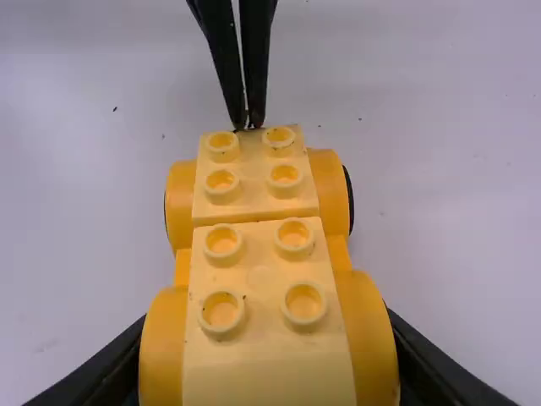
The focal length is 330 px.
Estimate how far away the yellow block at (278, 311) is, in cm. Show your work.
Real size: about 3.4 cm
Edges: (188, 311), (341, 311)
Apparent size = 341 - 188 = 153 px
Distance from the camera = focal length * real size / apparent size = 330 * 3.4 / 153 = 7.3 cm
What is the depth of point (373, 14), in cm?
24.8
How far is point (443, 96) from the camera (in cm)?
17.8
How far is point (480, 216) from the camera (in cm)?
12.8
